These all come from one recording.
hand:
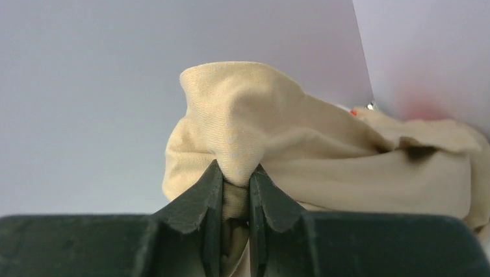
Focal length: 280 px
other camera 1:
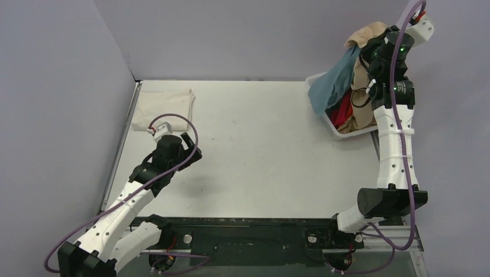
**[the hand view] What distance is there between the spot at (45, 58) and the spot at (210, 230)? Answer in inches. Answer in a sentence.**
The real-world distance between the spot at (45, 58) and the spot at (210, 230) is approximately 15.5 in.

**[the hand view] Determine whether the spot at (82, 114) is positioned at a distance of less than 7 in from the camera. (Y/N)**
N

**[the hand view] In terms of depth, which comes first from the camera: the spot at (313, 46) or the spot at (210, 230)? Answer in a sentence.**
Comparing the spot at (313, 46) and the spot at (210, 230), the smaller distance from the camera belongs to the spot at (210, 230).

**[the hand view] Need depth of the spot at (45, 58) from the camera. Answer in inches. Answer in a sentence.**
The camera is separated from the spot at (45, 58) by 13.9 in.

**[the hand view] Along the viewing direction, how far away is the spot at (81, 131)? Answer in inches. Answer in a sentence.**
The photo places the spot at (81, 131) at a depth of 17.4 in.

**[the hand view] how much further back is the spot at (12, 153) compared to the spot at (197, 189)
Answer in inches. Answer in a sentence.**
With the spot at (197, 189) set to zero depth, the spot at (12, 153) sits at 12.9 in.

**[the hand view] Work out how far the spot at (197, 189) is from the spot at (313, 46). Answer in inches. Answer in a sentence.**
The spot at (313, 46) lies at a distance from the spot at (197, 189) of about 17.3 in.

